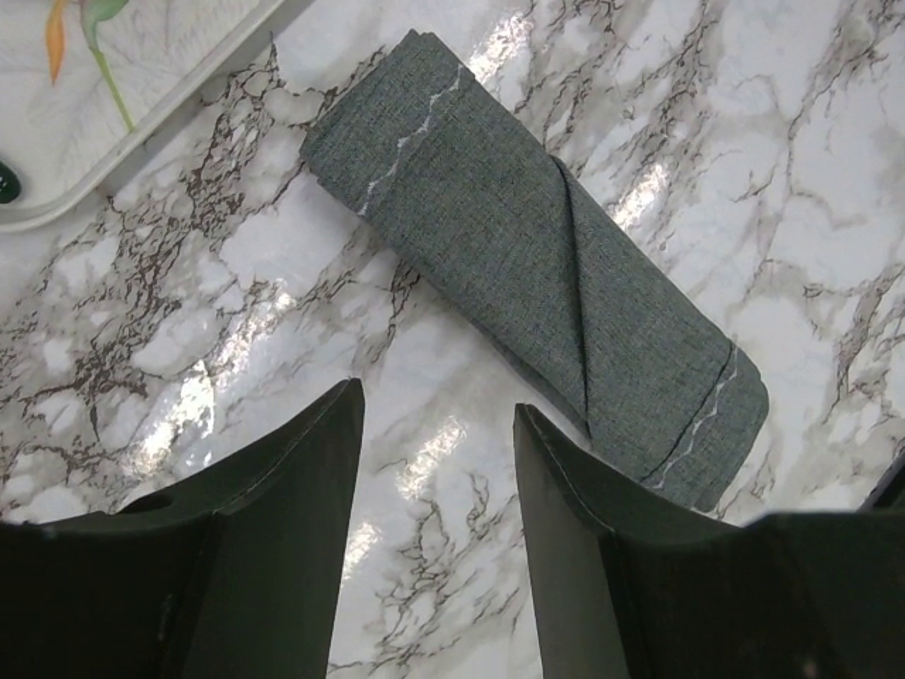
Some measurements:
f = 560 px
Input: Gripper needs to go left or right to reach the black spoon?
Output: left
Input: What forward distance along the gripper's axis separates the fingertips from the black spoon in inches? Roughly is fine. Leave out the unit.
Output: 4
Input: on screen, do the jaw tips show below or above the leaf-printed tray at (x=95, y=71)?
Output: below
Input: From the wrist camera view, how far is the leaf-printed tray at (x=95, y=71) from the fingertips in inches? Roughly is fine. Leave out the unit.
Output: 8
